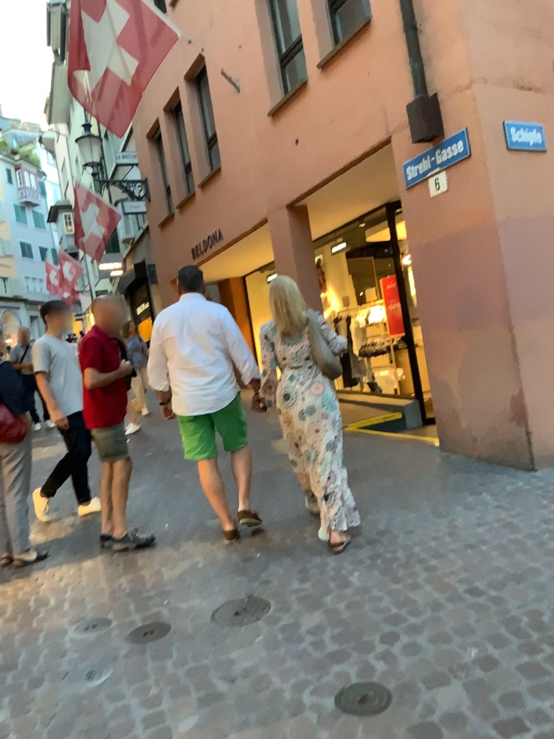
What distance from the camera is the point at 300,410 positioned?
12.1ft

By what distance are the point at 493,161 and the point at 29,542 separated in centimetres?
428

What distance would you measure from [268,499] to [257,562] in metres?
1.23

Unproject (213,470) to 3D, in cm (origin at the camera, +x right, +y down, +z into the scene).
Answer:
(-40, 71, 398)

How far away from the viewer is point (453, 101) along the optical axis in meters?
4.60

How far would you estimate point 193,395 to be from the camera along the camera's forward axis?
3809 millimetres

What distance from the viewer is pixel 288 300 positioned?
3775mm

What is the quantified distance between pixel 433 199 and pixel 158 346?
7.94 ft

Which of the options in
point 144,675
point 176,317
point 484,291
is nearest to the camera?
point 144,675

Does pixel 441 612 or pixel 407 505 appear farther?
pixel 407 505

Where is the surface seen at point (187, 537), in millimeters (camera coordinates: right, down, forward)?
(-590, 1174, 4113)

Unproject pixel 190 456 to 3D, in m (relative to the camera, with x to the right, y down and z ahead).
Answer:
(-0.55, 0.61, 3.95)

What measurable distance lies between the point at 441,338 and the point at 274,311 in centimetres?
178

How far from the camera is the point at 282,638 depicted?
2631 millimetres

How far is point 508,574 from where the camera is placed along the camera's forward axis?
2896mm

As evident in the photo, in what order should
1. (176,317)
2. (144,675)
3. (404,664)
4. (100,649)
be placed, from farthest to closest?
(176,317) → (100,649) → (144,675) → (404,664)

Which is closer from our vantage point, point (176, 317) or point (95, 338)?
point (176, 317)

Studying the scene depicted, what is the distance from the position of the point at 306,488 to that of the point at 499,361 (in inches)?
73.0

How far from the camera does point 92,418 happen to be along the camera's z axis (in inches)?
164

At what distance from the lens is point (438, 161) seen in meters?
4.60

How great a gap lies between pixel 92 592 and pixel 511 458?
308 cm

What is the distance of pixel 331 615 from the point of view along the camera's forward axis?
9.09 feet

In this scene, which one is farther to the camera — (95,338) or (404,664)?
(95,338)
